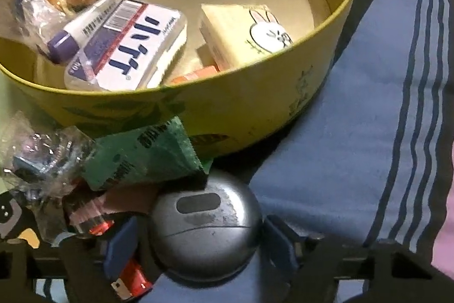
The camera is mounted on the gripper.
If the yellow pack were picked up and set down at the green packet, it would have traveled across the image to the left.
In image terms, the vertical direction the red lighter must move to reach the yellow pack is up.
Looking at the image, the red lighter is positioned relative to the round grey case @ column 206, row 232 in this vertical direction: down.
